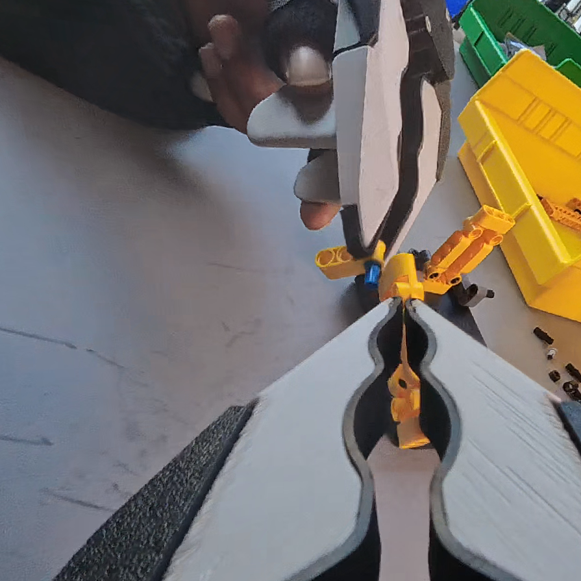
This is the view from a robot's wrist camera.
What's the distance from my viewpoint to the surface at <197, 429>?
19.7 cm.
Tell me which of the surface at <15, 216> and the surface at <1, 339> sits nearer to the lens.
The surface at <1, 339>.
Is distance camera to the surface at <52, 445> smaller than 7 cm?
No.
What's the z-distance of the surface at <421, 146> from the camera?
20.0 cm.
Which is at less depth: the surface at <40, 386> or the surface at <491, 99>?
The surface at <40, 386>.
